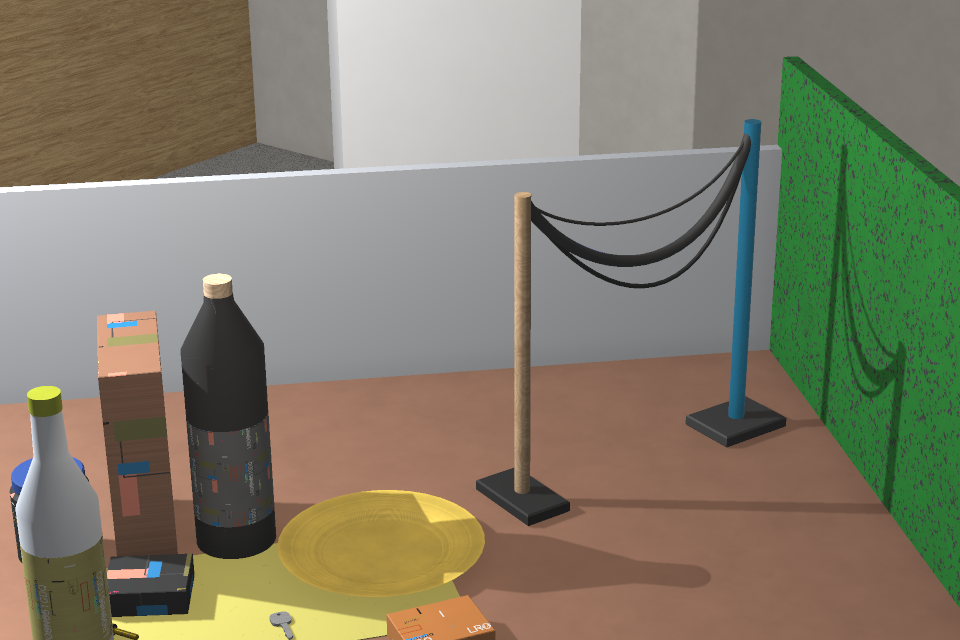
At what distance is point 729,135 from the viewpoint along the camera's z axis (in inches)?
182.84

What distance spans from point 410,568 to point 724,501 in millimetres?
386

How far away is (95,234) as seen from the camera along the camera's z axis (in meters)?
2.17

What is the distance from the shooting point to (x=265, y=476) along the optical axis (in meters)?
1.87

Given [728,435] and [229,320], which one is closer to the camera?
[229,320]

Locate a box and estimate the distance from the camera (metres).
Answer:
(150,584), 1.781 metres

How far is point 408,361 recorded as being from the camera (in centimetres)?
230.0

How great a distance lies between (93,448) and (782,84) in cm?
99.0

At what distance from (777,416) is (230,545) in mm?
711

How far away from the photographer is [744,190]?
2031 mm

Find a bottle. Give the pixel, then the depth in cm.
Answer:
[228, 428], 181.7 cm

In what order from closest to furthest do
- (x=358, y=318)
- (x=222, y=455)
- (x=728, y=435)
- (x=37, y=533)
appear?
(x=37, y=533) < (x=222, y=455) < (x=728, y=435) < (x=358, y=318)

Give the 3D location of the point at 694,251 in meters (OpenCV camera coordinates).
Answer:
(0.285, -0.091, 2.299)

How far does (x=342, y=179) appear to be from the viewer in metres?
2.19

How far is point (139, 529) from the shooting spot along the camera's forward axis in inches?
71.98

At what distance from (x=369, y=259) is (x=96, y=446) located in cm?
41.8

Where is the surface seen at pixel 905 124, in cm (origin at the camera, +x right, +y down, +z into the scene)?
(106.2, -48.8, 431.2)

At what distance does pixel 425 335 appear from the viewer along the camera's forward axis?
2.29m
